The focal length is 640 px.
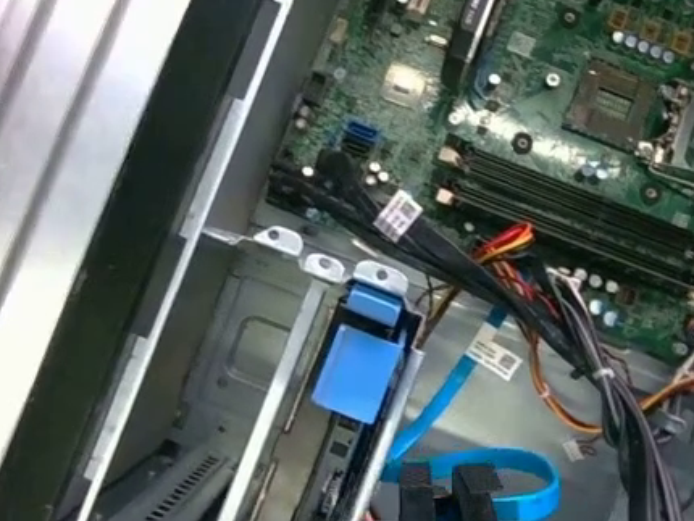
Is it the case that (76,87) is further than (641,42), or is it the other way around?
(76,87)

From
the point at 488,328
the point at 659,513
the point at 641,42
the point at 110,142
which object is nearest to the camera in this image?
the point at 659,513

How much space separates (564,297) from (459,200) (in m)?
0.069

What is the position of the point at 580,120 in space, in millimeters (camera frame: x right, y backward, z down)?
(126, -334, -76)

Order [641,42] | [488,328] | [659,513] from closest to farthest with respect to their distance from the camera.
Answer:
[659,513] < [488,328] < [641,42]

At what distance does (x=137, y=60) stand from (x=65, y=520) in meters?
0.263

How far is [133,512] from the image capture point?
0.832 ft

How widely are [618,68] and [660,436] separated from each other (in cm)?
19.4

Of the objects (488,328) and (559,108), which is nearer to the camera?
(488,328)

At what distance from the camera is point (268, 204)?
1.147 feet

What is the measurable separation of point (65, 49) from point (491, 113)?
9.64 inches

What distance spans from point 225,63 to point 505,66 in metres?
0.201

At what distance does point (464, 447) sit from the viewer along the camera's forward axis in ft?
1.162

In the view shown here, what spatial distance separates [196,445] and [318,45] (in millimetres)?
226

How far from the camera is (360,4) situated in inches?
13.64

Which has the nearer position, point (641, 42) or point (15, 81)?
point (641, 42)

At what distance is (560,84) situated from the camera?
1.112 feet

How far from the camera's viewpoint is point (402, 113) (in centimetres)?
34.3

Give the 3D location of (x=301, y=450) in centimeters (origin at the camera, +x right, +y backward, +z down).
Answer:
(-1.4, -20.8, 6.1)

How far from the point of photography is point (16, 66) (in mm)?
379

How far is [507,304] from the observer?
27.4 cm

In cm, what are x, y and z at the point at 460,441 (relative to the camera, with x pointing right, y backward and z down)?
(6.4, -35.4, 10.1)

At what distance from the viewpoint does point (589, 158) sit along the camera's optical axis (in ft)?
1.106
